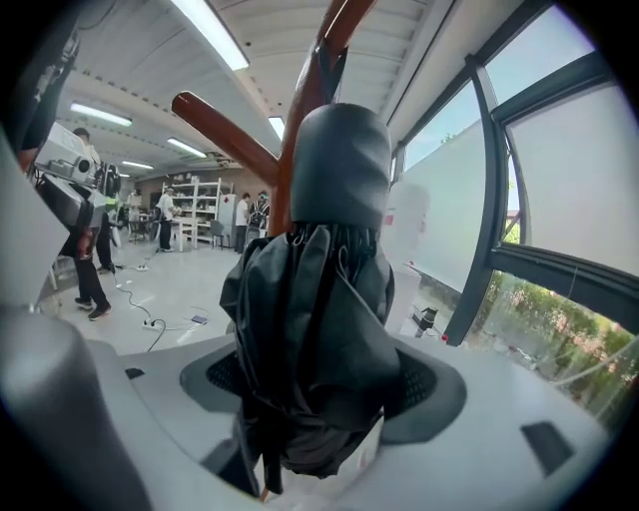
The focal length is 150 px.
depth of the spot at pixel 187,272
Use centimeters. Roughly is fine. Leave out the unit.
191
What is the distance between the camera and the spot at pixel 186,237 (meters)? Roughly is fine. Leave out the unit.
3.23
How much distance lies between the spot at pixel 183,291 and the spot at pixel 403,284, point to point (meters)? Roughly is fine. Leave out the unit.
2.25
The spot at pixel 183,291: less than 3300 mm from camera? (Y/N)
Y
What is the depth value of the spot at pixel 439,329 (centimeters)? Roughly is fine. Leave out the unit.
84
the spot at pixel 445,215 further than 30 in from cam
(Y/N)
Y
